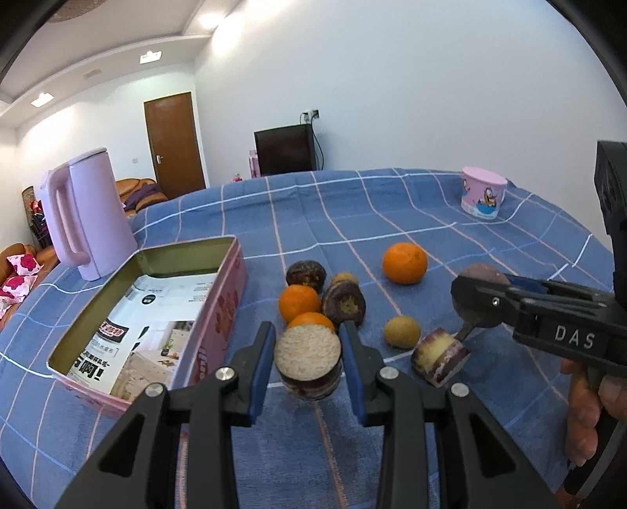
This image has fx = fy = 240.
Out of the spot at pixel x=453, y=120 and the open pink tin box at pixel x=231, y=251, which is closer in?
The open pink tin box at pixel x=231, y=251
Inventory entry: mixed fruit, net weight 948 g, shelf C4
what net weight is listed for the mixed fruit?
948 g
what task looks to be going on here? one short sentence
Someone seems to be using hand-held grippers to pick up the food pieces on the table, maybe to put them in the box.
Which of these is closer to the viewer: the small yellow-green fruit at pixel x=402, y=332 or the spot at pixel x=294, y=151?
The small yellow-green fruit at pixel x=402, y=332
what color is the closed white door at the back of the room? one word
It's brown.
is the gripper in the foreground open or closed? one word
Open
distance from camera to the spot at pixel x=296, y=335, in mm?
118 millimetres
